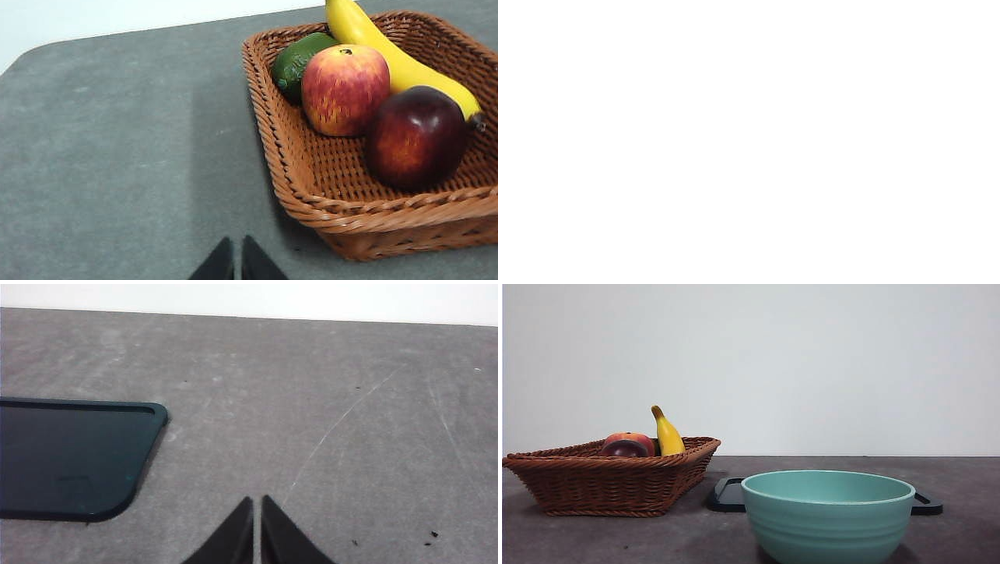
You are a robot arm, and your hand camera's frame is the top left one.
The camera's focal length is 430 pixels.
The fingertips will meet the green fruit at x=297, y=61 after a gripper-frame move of 52 millimetres right, 7 millimetres up and 281 millimetres forward.
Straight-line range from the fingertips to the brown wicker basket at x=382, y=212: 109 millimetres.
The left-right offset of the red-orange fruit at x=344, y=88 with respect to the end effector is 78 millimetres right.
